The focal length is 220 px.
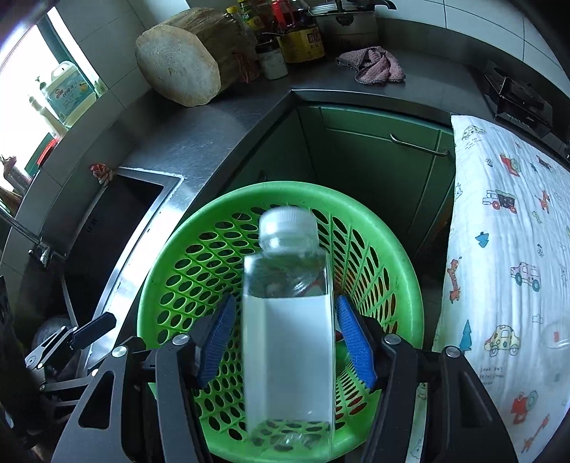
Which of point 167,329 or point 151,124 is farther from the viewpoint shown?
point 151,124

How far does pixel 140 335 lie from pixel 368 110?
51.1 centimetres

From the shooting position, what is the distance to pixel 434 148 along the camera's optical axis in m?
0.335

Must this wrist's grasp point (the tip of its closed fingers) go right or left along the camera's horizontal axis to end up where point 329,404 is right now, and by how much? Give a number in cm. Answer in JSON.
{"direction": "right", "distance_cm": 1.9}

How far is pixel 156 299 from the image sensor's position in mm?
210

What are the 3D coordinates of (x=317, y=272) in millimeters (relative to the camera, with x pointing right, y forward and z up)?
(17, 109, -15)

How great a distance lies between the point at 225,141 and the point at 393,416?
1.312 ft

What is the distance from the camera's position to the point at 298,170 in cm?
53.0

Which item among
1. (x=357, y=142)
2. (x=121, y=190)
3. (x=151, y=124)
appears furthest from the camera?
(x=151, y=124)

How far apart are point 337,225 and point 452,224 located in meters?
0.154

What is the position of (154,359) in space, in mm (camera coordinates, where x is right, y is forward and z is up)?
(-52, 67, -47)

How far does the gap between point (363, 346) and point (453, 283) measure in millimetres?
176

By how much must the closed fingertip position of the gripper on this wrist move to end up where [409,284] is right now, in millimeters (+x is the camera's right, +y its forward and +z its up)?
(89, 9, 6)

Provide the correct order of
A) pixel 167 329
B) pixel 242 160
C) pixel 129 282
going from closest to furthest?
pixel 167 329 → pixel 129 282 → pixel 242 160

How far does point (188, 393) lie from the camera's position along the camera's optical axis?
5.3 cm

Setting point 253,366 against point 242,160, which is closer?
point 253,366

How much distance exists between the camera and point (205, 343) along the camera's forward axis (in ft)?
0.243

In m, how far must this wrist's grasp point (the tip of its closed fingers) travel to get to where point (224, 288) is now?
0.201

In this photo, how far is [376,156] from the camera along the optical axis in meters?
0.446

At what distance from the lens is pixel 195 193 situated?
0.297m

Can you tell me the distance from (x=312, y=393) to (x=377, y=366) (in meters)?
0.034

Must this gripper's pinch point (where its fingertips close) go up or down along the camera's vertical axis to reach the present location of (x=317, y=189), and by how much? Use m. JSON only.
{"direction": "up", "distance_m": 0.086}

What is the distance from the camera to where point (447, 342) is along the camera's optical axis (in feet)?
0.477

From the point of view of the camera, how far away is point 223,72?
347 mm

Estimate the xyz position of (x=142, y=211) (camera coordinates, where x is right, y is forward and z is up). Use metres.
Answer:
(-0.430, 0.563, 0.093)

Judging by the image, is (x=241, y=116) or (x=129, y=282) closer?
(x=129, y=282)

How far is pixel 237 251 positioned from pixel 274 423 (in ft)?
0.753
